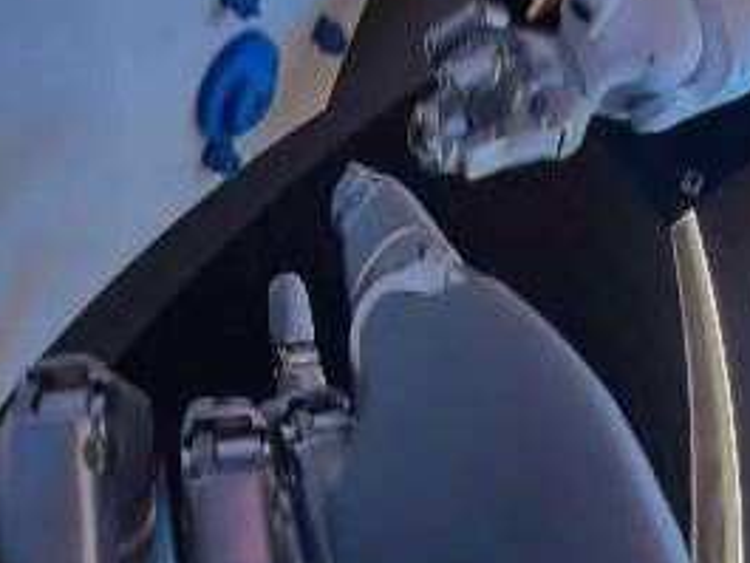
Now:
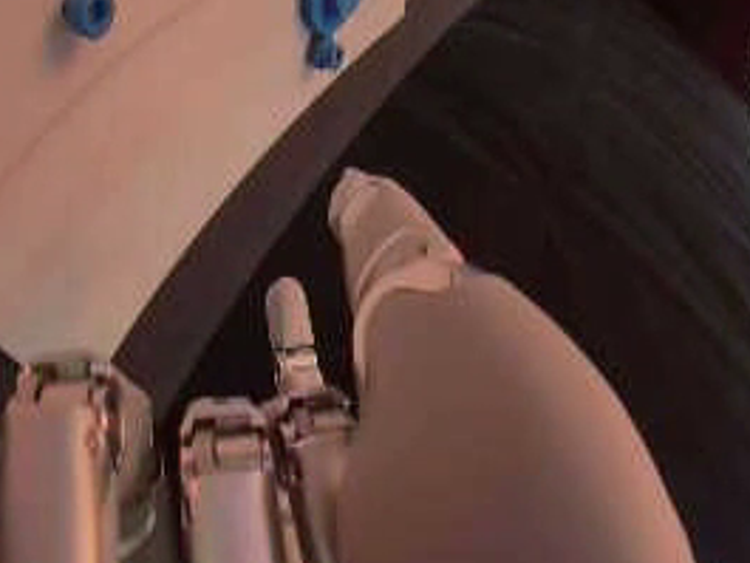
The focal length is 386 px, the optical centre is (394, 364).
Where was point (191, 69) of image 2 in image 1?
[65, 190]
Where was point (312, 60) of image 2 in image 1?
[207, 163]
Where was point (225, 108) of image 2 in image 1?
[102, 218]
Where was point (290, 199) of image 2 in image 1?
[174, 281]
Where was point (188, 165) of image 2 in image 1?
[59, 272]
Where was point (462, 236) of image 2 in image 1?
hidden
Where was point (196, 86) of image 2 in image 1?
[71, 204]
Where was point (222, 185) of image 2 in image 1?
[96, 282]
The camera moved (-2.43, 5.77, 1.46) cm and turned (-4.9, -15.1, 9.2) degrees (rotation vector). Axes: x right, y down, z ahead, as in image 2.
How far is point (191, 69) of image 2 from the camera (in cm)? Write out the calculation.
Match in image 1: (65, 190)
Lens distortion: too large to triangulate
Depth by eye ≈ 14.8 cm
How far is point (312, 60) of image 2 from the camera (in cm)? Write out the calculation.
Match in image 1: (207, 163)
Lens distortion: too large to triangulate
Depth by eye ≈ 23.3 cm
